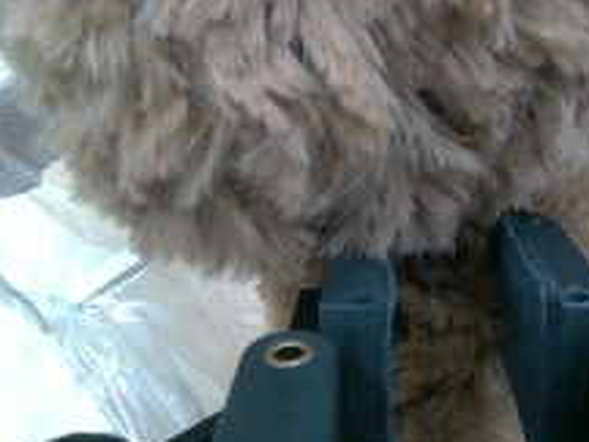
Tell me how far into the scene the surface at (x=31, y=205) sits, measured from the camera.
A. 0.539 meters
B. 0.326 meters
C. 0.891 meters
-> B
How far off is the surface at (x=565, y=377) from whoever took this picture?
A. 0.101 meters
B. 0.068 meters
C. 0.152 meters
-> B
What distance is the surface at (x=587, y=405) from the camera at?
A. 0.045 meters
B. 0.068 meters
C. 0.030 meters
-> B
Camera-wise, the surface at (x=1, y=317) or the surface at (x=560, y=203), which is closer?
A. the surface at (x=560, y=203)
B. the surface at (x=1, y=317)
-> A
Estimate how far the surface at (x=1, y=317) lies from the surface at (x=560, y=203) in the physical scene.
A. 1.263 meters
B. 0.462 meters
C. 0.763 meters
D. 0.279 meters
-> D
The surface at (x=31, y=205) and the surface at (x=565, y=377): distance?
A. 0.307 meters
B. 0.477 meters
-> A
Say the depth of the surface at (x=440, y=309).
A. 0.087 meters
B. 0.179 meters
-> A
